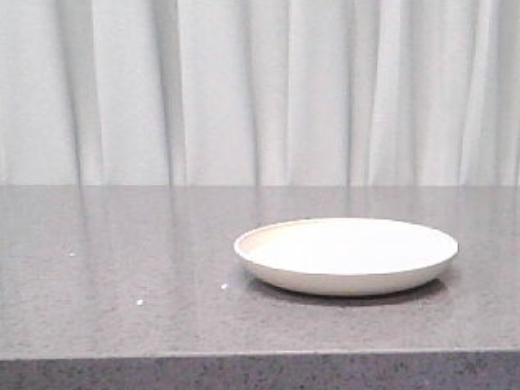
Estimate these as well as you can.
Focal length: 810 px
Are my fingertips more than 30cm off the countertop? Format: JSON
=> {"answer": false}
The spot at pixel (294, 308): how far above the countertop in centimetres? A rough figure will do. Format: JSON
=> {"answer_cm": 0}
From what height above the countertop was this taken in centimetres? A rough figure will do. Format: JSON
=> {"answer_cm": 21}
